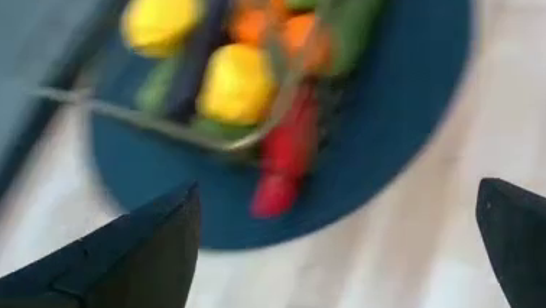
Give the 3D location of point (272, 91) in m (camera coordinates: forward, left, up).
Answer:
(0.315, 0.000, 0.042)

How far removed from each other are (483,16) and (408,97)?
0.086m

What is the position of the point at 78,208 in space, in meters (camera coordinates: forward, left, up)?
(0.433, 0.174, -0.049)

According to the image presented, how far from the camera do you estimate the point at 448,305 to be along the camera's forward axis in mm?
272

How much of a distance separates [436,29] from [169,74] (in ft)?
0.701

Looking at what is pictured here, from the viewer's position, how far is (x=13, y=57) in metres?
2.218

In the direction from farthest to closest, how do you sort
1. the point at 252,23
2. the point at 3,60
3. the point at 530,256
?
1. the point at 3,60
2. the point at 252,23
3. the point at 530,256

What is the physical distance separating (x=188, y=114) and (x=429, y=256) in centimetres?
20.0

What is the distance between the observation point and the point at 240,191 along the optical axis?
1.192 ft

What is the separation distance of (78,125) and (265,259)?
0.862ft

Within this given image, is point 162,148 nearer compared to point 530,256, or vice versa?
point 530,256

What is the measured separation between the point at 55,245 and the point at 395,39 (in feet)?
1.117

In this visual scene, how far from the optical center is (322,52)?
31.5 centimetres

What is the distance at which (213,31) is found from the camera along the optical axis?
0.368m

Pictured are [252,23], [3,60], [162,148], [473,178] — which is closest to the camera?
[473,178]

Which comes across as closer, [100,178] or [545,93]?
[545,93]

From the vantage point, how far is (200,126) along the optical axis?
1.154 ft

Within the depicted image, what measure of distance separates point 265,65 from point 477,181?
0.514 ft

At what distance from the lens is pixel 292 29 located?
1.015 ft

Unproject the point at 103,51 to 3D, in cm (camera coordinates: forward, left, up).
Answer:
(51.3, 18.5, 11.3)

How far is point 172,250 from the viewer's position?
3.52 inches

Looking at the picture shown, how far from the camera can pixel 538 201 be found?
8.9 centimetres

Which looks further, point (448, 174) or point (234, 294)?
point (234, 294)
